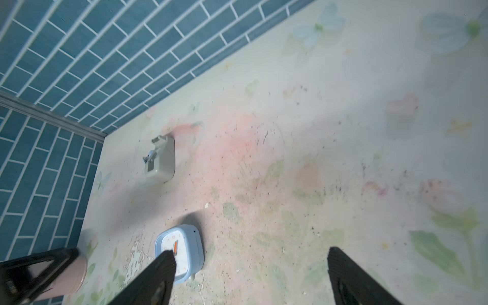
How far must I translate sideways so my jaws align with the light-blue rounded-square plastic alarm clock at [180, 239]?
Left 5.1 inches

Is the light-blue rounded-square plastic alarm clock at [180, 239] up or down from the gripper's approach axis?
Down

